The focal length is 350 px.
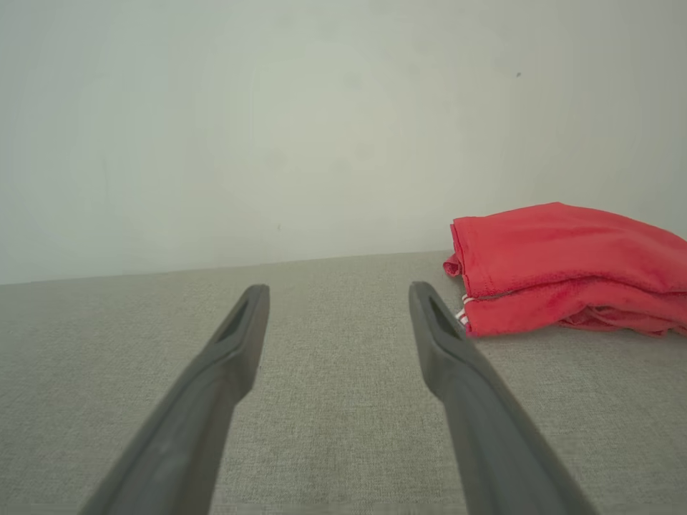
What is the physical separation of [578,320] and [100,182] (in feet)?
2.321

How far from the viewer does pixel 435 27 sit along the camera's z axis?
509mm

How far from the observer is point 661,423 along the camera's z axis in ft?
0.646

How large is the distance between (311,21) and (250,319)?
0.544m

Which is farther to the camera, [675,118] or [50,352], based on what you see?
[675,118]

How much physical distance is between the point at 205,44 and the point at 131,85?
0.132 meters

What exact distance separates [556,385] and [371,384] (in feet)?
0.412

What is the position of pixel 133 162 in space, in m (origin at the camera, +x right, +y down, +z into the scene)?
(-0.343, -0.155, 0.595)

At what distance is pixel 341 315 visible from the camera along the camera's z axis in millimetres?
325

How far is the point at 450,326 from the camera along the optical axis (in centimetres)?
9.4

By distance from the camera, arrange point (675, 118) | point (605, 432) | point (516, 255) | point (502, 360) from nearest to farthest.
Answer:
point (605, 432), point (502, 360), point (516, 255), point (675, 118)

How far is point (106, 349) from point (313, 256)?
39.0cm

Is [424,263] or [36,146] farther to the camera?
[36,146]

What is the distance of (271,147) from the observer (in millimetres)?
580

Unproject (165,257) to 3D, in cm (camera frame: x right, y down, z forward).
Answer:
(-32.5, 0.1, 65.5)

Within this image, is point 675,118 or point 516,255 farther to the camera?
point 675,118

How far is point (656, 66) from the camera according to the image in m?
0.510

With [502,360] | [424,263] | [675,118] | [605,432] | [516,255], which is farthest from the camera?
[675,118]

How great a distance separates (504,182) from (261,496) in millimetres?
569

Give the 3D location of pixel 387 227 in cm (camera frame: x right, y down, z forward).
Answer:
(7.7, -5.2, 62.2)

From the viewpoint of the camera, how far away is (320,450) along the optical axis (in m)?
0.199

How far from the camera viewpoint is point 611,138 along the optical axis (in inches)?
21.75

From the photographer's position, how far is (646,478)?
0.169 metres
